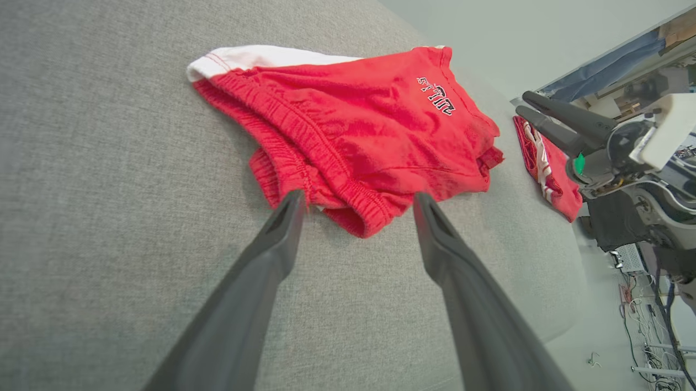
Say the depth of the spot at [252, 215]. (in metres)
~0.158m
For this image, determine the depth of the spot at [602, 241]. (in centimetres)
~167.2cm
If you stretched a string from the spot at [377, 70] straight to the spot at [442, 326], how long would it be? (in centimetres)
~22.7cm
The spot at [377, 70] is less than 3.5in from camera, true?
No
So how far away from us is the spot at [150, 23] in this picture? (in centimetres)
~15.0cm
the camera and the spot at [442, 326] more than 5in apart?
Yes
